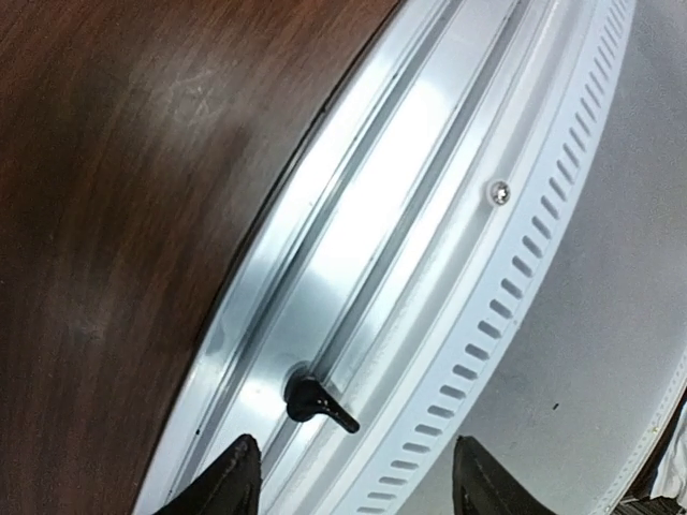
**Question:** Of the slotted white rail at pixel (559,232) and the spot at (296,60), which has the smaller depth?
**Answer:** The spot at (296,60) is in front.

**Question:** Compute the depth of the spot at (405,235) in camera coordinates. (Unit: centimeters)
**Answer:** It's 13.3 centimeters away.

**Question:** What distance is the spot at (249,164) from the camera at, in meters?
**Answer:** Approximately 0.110 meters.

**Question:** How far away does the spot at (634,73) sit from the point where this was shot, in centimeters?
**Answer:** 17.0 centimeters.

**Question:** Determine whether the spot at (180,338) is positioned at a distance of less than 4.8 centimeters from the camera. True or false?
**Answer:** false

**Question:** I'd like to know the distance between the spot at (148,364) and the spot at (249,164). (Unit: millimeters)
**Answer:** It comes to 77 millimeters.

